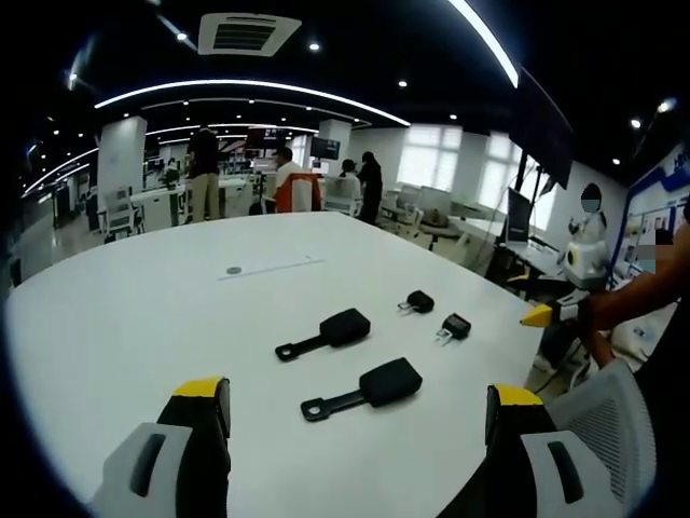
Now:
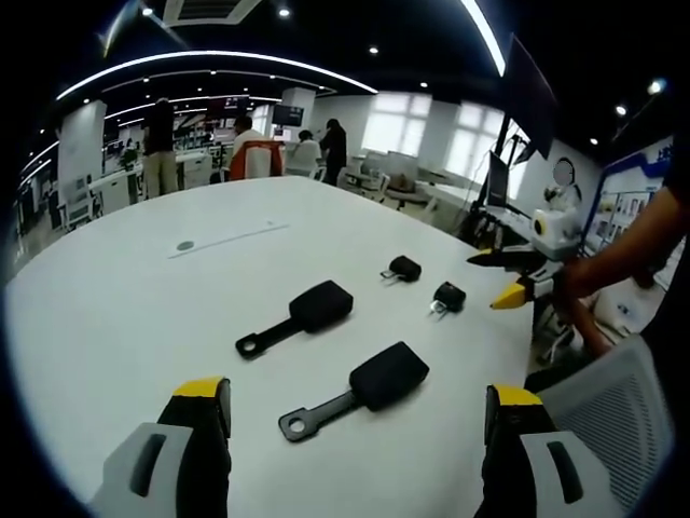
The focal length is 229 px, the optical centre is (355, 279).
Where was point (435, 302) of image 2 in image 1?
[442, 330]
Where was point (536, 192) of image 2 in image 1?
[565, 222]
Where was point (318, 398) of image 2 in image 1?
[333, 392]
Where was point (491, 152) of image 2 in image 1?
[509, 188]
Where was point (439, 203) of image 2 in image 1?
[470, 237]
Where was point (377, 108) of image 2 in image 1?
[411, 141]
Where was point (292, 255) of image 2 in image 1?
[325, 286]
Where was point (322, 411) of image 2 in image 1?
[335, 402]
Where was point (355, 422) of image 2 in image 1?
[359, 413]
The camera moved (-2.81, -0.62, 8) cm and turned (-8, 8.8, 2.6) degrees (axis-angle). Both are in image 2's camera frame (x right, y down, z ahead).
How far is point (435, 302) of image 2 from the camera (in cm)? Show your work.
Match in image 1: (442, 330)
Lens distortion: too large to triangulate
Estimated depth ≈ 37.7 cm
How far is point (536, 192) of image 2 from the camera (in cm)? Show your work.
Match in image 1: (565, 222)
Lens distortion: too large to triangulate
Estimated depth ≈ 282.0 cm
